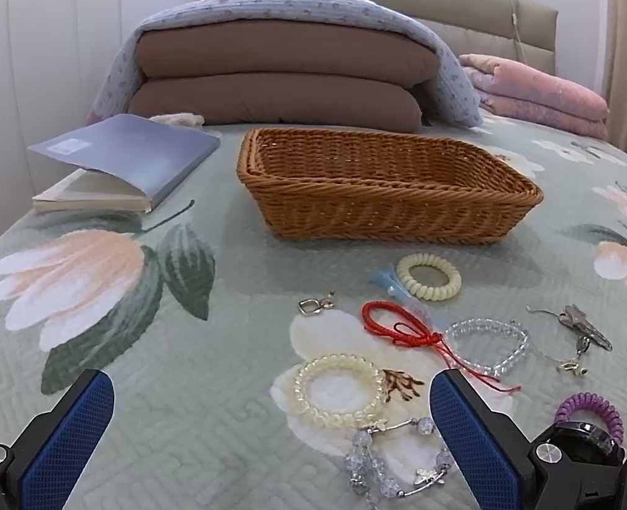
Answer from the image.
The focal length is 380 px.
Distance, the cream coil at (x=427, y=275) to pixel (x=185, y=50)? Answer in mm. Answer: Close to 639 millimeters.
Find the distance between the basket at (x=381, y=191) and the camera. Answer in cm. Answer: Depth: 28.7 centimeters.
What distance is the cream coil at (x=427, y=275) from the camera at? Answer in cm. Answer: I'd say 30.2 centimeters.
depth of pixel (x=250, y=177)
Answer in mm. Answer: Roughly 285 millimeters from the viewpoint.
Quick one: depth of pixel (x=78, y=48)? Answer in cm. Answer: About 129.7 centimeters.
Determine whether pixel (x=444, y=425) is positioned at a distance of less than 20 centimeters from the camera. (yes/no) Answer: yes
